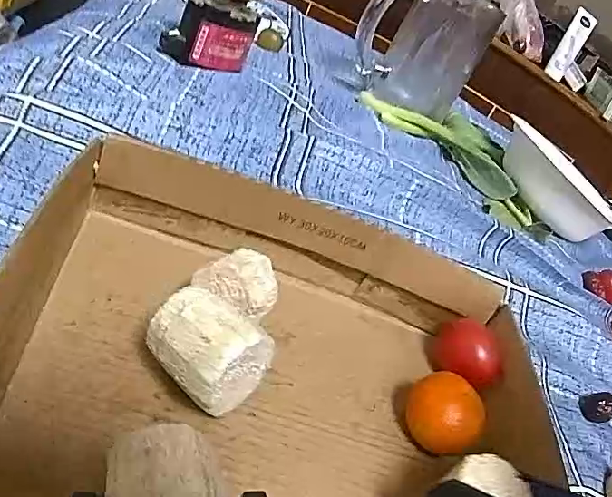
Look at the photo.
Q1. Would you say the spot at pixel [216, 363] or the spot at pixel [378, 58] is farther from the camera?
A1. the spot at pixel [378, 58]

Q2. Quick sanity check: the spot at pixel [451, 344] more than 5 inches out from the camera? Reply YES or NO.
A2. YES

Q3. In terms of distance from the camera, does the spot at pixel [313, 269] exceed the spot at pixel [609, 301]? Reply YES or NO.
A3. NO

Q4. what's the real distance the spot at pixel [313, 269] to the spot at pixel [378, 58]
A4. 13.1 inches

Q5. I want to know how far the spot at pixel [53, 375] is from the camera.
A5. 6.2 inches

Q6. Checking: how far is the spot at pixel [394, 403] from my camera right now?
A6. 8.7 inches

Q7. Taking depth into account, what's the distance between the spot at pixel [394, 403] and the spot at pixel [451, 344]?
A7. 1.7 inches

